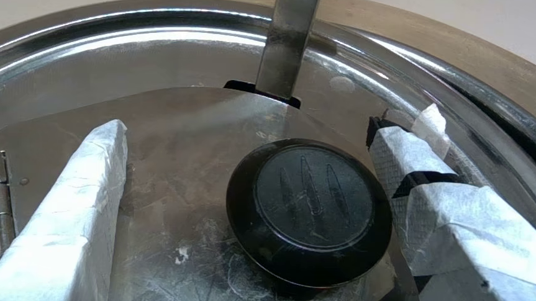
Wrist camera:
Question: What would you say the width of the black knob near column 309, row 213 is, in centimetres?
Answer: 3.9 cm

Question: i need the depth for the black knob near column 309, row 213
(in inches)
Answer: 3.8 in

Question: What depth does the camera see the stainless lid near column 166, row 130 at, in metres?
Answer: 0.125 m

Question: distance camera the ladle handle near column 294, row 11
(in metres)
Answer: 0.135 m

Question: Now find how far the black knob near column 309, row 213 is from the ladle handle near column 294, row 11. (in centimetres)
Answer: 7.3 cm

